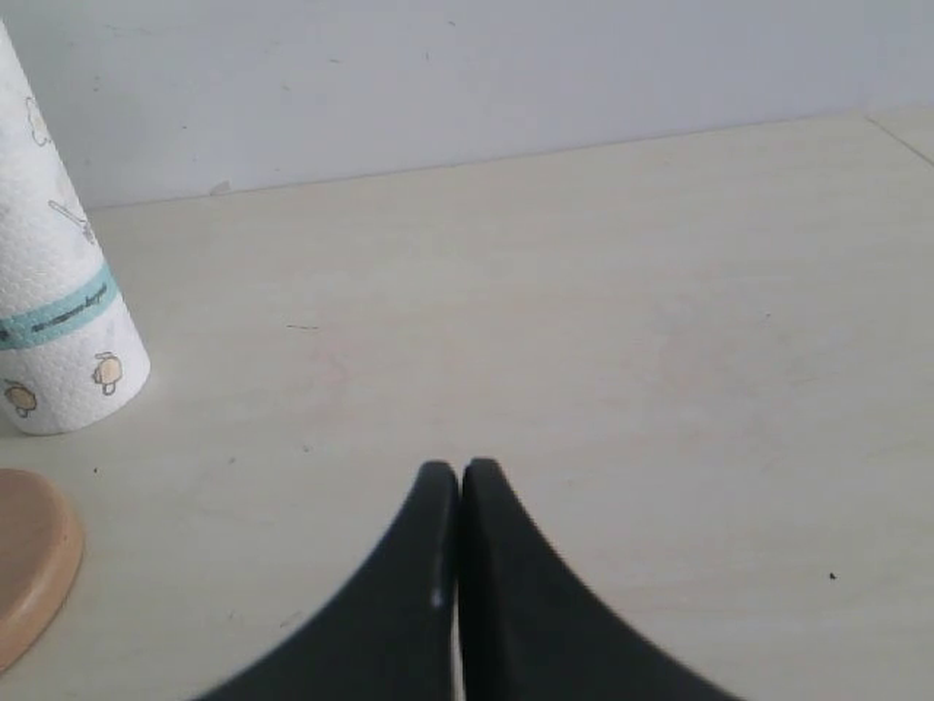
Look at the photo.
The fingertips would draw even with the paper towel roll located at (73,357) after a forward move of 269 mm.
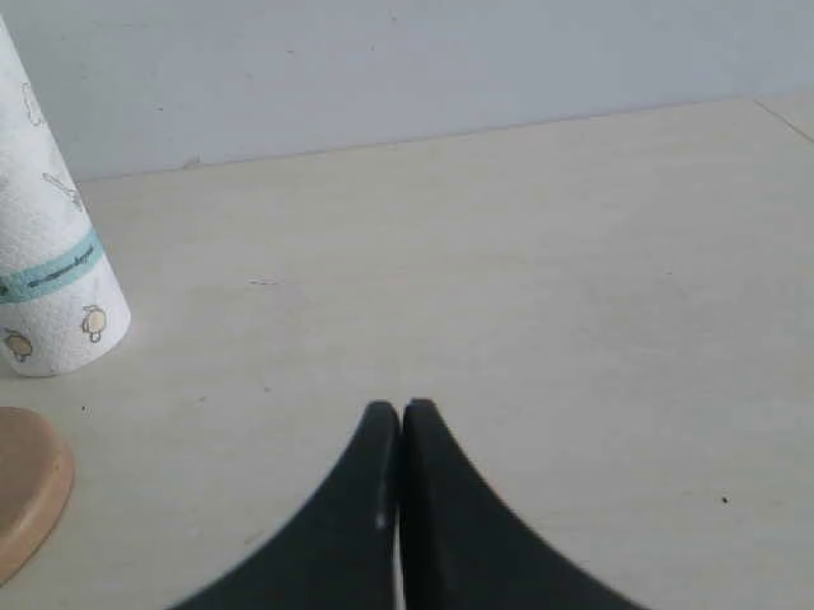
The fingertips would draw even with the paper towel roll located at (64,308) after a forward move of 269 mm.
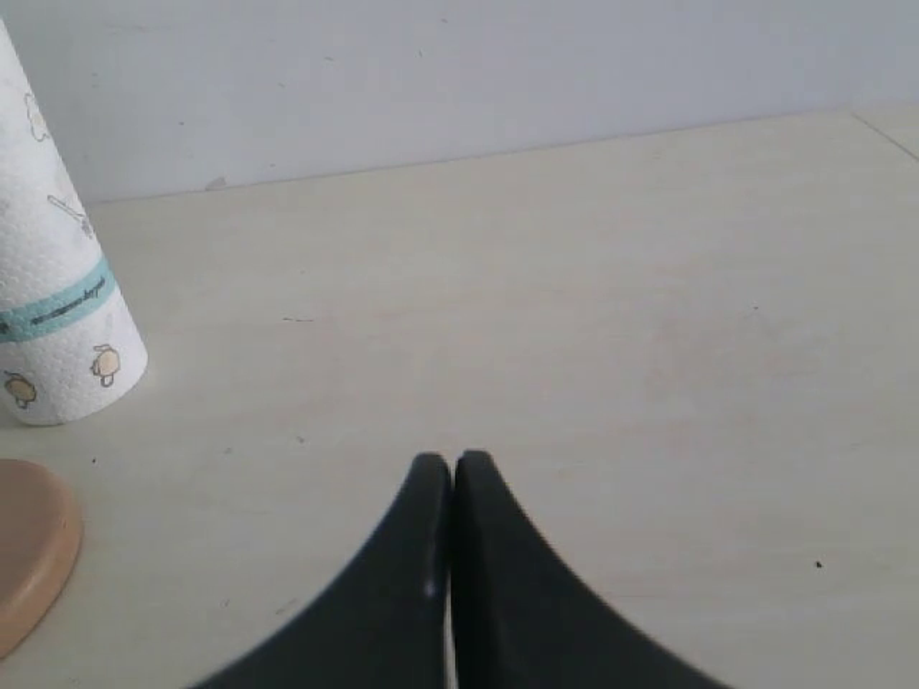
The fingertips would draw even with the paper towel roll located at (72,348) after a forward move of 269 mm.
